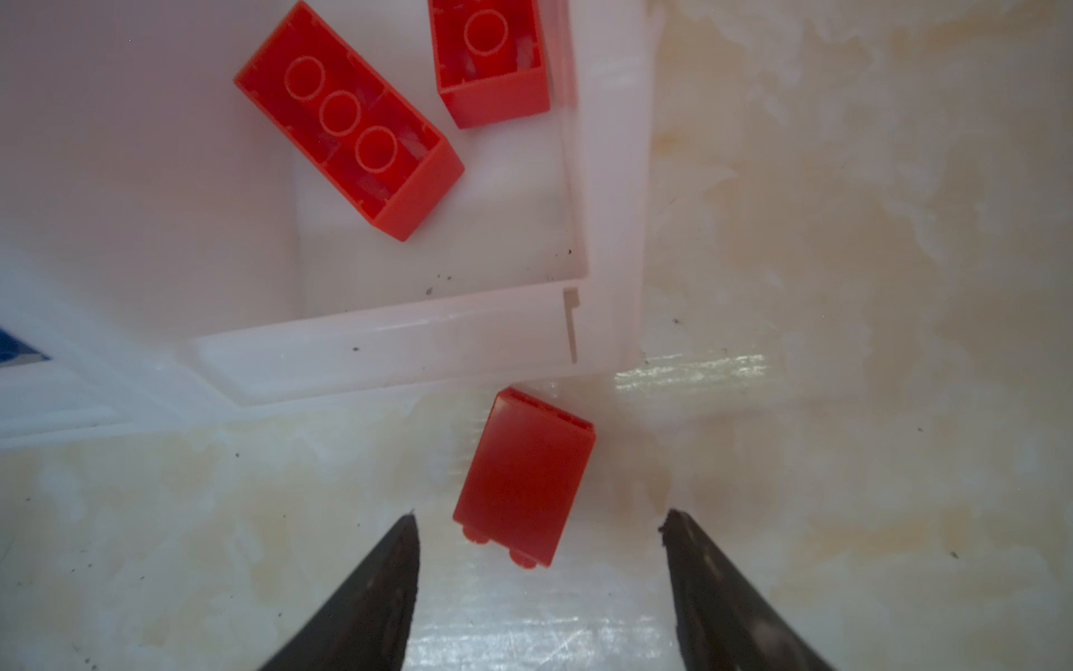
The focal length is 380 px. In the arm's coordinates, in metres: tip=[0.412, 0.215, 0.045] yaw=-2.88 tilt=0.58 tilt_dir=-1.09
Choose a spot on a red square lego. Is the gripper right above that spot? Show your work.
Red square lego: at (489, 54)
Spot straight below the gripper: (544, 511)
Error right in the image ~ -0.014 m
Error up in the image ~ 0.123 m
Image right, in the arm's axes = (cos(yaw), sin(yaw)) = (cos(-2.88), sin(-2.88)) = (-0.966, -0.259)
Image up, in the arm's axes = (-sin(yaw), cos(yaw)) = (0.259, -0.966)
Move = error right * image right + error up * image up = -0.014 * (-0.966, -0.259) + 0.123 * (0.259, -0.966) = (0.045, -0.115) m
Goal = tip + move = (0.412, 0.215) + (0.045, -0.115) = (0.457, 0.100) m
Distance to move = sqrt(0.045**2 + (-0.115)**2) = 0.123 m
Lined up (within 0.02 m)? 0.123 >= 0.02, so no
